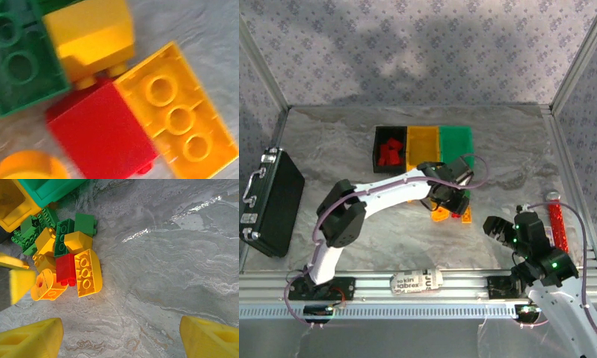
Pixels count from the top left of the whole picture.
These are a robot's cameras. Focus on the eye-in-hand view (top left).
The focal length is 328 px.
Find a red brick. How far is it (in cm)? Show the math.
Position in the image: (102, 136)
Edge pixels: (71, 158), (133, 115)
Apparent size = √((133 - 71)² + (158 - 115)²) = 75 px
Real size ≈ 3.0 cm
Depth = focal length × real size / apparent size = 328 × 3.0 / 75 = 13.1 cm
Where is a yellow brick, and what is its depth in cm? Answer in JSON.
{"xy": [179, 117], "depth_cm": 14.9}
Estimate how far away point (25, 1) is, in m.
0.13
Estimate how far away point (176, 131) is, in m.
0.15
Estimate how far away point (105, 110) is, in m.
0.13
